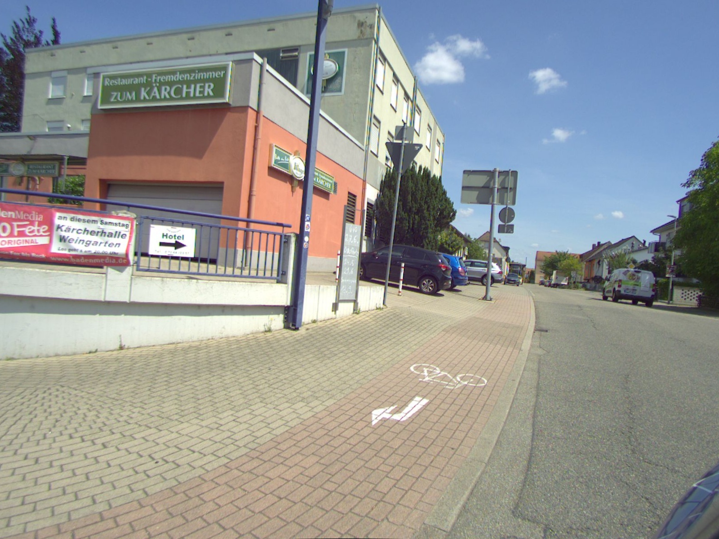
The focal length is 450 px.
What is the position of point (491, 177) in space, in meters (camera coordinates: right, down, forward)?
(4.97, -3.36, 16.95)

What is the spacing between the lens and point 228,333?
675 cm

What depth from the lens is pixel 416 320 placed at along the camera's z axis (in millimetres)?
8736

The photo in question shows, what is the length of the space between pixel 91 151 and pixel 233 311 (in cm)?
947

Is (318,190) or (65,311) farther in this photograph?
(318,190)

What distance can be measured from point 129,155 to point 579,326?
12930 millimetres

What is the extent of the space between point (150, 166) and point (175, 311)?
292 inches

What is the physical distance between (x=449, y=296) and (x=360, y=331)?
8.48 metres

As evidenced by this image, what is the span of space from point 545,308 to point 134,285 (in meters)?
13.2

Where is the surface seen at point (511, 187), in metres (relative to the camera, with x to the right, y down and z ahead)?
(5.66, -2.94, 16.73)

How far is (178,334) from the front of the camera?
20.9 feet

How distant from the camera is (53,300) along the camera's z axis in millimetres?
5768

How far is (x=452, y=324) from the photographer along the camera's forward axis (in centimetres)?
892

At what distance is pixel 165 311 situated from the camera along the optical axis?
6298 mm

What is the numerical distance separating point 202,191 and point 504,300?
36.1 ft

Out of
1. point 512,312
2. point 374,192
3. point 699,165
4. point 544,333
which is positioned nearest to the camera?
point 544,333

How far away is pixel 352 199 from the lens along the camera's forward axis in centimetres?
1852

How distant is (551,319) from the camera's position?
12821 mm

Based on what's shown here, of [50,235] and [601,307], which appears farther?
[601,307]

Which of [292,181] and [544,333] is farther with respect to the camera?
[292,181]

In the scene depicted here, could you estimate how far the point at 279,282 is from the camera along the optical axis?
719 cm

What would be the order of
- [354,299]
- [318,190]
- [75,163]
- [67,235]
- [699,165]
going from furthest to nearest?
[699,165], [75,163], [318,190], [354,299], [67,235]

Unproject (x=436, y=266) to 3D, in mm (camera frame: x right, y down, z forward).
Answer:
(2572, -92, 15000)
